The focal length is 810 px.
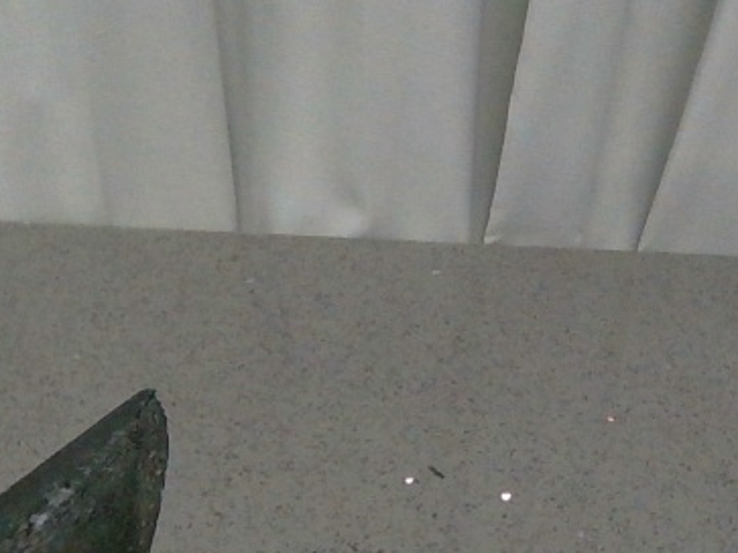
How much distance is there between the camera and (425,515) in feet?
1.421

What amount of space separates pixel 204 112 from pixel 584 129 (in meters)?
0.285

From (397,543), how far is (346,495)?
0.042m

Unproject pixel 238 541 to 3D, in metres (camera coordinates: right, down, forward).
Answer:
(-0.066, 0.135, 0.419)

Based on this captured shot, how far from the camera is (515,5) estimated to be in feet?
1.860

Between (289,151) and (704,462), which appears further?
(289,151)

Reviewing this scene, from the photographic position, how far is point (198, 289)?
599 mm

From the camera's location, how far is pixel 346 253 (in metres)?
0.647

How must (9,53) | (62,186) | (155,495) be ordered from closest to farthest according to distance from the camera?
(155,495)
(9,53)
(62,186)

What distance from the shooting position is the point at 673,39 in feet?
1.874

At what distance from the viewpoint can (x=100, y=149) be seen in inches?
25.03

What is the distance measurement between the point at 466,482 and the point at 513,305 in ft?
0.579

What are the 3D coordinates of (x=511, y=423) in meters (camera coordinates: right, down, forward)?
(0.087, 0.090, 0.491)

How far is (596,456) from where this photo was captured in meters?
0.470

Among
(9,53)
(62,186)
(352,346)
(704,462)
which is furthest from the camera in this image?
(62,186)

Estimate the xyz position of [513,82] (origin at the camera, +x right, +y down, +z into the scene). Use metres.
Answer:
(0.105, -0.141, 0.581)

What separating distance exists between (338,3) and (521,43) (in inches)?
5.16

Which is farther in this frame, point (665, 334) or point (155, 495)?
point (665, 334)

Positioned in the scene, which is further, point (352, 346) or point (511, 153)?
point (511, 153)

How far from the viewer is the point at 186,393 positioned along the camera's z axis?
1.671 ft

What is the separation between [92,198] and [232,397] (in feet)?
0.811

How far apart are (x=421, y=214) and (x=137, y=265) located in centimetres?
22.2

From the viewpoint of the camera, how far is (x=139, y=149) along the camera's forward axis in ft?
2.077
